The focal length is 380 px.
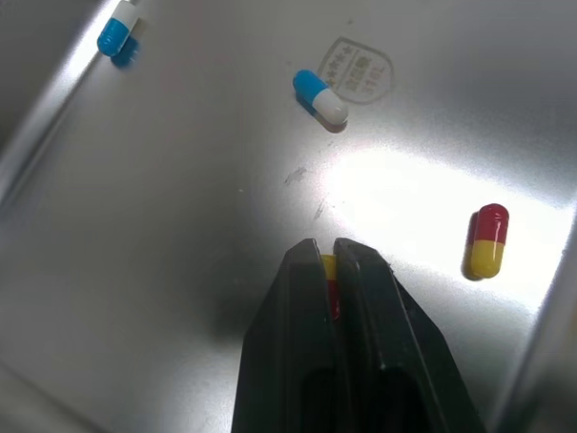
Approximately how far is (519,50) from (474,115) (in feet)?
0.08

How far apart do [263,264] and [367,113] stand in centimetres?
5.6

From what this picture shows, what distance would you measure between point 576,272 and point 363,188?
0.06 m

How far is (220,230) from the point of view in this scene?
0.371 ft

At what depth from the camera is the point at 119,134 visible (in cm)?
12.8

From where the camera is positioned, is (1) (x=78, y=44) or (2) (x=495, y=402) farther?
(1) (x=78, y=44)

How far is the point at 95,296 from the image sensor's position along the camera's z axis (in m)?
0.12

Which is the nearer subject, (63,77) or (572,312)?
(572,312)

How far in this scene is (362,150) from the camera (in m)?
0.11

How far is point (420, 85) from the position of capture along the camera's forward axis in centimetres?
11.5

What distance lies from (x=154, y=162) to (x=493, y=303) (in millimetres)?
109

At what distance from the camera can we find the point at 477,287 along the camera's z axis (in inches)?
3.91

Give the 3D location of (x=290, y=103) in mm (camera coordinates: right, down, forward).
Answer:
(1, -36, 120)

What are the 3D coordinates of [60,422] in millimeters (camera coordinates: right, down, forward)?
(-65, 59, 108)

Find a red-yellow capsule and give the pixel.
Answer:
(328, 272)

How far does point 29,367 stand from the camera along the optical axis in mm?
115

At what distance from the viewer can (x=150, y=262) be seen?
0.11 metres
